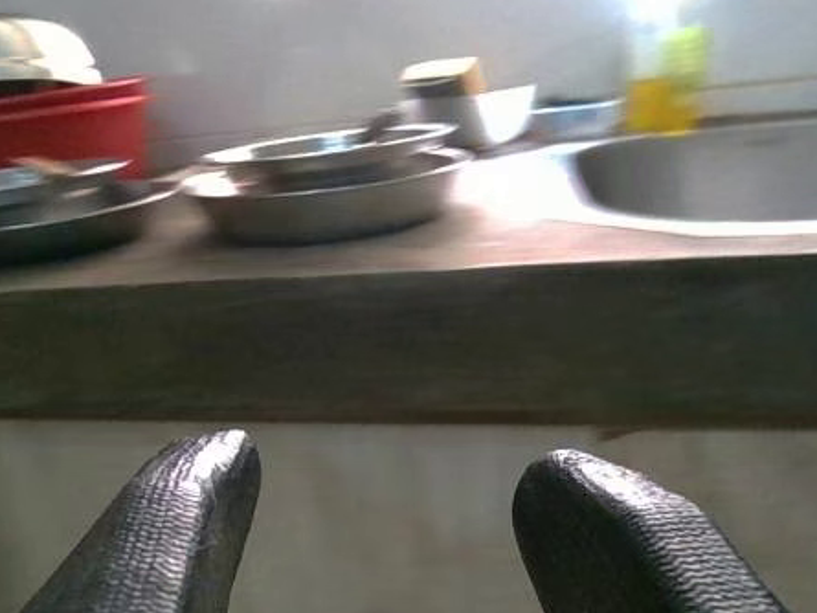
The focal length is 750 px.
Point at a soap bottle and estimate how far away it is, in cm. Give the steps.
Pixel: (669, 35)
Endpoints: (630, 41), (707, 47)
Size in pixels = sqrt((707 - 630)^2 + (47 - 41)^2) = 77 px
Physical size ≈ 7.3 cm
Distance from the camera = focal length * physical size / size in pixels = 750 * 7.3 / 77 = 71.1 cm
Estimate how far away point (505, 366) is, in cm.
37.8
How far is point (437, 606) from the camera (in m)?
0.48
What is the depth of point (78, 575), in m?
0.07
